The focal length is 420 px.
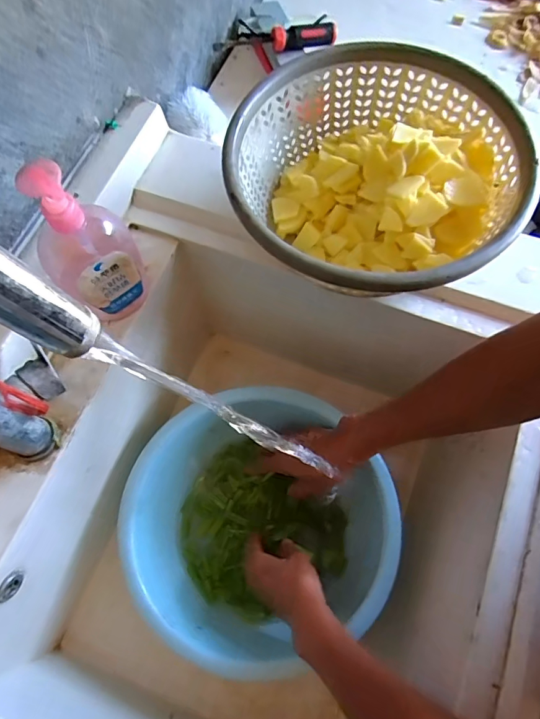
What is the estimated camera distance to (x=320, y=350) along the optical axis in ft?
2.123

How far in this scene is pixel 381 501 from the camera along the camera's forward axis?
53.0 cm

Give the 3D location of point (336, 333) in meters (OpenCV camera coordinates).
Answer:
(0.092, -0.033, 0.597)

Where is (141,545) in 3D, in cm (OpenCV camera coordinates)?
(-16.2, 23.6, 50.8)

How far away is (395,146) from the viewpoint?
451 millimetres

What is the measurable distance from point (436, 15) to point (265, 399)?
2.631 ft

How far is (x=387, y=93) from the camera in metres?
0.521

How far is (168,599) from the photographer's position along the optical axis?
1.598 ft

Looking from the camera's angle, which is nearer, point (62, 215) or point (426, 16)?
point (62, 215)

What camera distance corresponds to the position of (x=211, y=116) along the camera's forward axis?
2.099 ft

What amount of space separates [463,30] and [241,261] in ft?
2.177

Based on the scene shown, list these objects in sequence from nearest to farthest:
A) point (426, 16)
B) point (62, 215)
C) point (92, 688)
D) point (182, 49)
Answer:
point (62, 215), point (92, 688), point (182, 49), point (426, 16)

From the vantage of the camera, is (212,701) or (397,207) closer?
(397,207)

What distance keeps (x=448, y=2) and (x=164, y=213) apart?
0.706 metres

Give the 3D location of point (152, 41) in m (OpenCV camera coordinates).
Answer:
(-0.152, -0.406, 0.576)

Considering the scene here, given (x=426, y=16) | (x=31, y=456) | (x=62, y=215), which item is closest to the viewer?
(x=62, y=215)

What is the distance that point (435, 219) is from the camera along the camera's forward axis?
0.444 meters

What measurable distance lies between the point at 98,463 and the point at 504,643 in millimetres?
463

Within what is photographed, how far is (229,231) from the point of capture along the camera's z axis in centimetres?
53.8

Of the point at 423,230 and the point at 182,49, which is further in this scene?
the point at 182,49

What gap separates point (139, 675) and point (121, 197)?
636 millimetres

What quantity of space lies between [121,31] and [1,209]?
10.33 inches

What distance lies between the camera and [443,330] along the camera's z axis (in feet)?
1.625
